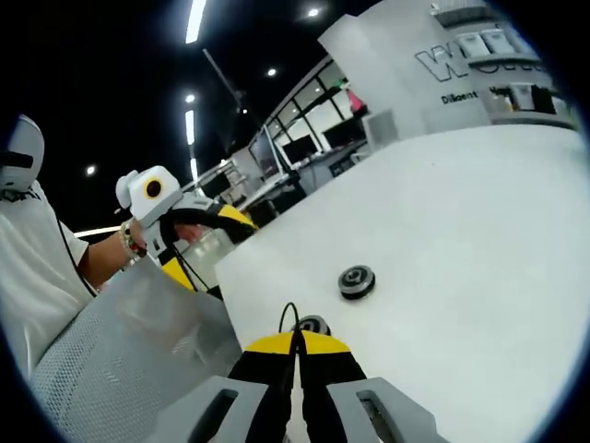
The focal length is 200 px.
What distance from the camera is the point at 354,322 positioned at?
17.7cm

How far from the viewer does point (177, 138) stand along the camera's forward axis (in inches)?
113.53

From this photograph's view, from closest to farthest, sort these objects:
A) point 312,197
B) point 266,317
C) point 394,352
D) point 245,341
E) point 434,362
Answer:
point 434,362, point 394,352, point 245,341, point 266,317, point 312,197

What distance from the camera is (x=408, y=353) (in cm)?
11.6

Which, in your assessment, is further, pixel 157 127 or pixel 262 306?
pixel 157 127

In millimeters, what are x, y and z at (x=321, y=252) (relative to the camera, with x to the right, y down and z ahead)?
(42, 30, 339)

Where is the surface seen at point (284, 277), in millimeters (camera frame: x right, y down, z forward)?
(-22, 72, 327)

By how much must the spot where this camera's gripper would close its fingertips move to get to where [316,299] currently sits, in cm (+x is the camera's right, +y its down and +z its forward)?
(2.0, 2.0, 11.2)

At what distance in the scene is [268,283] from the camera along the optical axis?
0.33 m

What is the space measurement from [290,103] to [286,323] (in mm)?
4612

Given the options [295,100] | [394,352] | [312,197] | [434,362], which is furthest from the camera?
[295,100]

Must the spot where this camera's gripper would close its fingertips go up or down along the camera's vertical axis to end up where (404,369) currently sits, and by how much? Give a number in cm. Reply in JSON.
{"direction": "down", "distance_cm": 4.1}

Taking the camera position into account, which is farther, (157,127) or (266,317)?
(157,127)

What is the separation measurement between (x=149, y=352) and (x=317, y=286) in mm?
249

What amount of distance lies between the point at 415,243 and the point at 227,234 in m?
3.82

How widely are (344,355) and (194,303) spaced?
328 mm

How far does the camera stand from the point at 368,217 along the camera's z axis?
35.8 centimetres

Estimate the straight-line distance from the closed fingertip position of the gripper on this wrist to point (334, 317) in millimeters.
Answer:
85

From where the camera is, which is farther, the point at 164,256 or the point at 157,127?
the point at 157,127

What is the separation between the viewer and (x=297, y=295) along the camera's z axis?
26.5 cm

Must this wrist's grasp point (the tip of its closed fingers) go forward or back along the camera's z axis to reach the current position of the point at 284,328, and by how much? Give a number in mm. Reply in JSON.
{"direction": "forward", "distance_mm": 93}

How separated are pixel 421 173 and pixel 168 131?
3675 millimetres

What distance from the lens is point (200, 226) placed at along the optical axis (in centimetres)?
26.1

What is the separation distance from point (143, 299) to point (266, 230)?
0.46 m

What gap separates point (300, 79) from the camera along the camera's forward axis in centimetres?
287.5

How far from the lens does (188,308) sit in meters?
0.29

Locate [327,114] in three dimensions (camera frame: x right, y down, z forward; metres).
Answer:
(0.592, -2.352, 3.262)
